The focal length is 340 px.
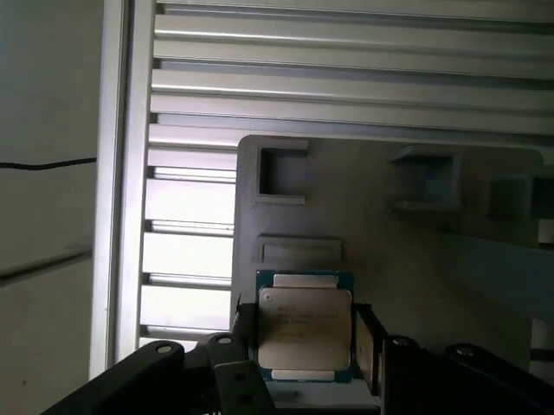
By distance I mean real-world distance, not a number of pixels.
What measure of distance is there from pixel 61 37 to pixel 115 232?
1.161m

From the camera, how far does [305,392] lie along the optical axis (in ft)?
0.813

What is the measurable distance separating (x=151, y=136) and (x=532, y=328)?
315 millimetres

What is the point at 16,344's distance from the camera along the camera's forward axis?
3.649ft

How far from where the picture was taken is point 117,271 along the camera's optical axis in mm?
255

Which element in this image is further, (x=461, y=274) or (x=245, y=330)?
(x=461, y=274)

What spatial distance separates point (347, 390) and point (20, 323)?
1.262 metres

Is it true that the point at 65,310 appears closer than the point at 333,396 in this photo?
No

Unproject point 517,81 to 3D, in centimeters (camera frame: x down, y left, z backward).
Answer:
(-9.4, -17.3, -24.4)

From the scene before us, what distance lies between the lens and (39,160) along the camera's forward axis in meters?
1.099

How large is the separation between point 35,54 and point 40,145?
0.965 feet

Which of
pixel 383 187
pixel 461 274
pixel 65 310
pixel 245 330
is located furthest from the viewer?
pixel 65 310

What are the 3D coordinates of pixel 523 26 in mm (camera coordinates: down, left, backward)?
(-133, -176, -242)

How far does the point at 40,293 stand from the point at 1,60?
2.509ft

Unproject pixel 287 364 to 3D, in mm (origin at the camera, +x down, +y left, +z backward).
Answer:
(70, -5, -156)

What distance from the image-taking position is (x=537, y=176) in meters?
0.204

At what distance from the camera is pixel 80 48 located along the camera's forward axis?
3.558ft

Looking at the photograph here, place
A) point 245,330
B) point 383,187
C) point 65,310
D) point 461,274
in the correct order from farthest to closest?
point 65,310
point 383,187
point 461,274
point 245,330

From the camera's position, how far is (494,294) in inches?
6.79

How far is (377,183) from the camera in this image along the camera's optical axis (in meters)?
0.242

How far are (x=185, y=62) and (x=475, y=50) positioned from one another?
0.689 ft

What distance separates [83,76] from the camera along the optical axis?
1.088 m

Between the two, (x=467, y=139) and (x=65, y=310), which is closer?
(x=467, y=139)
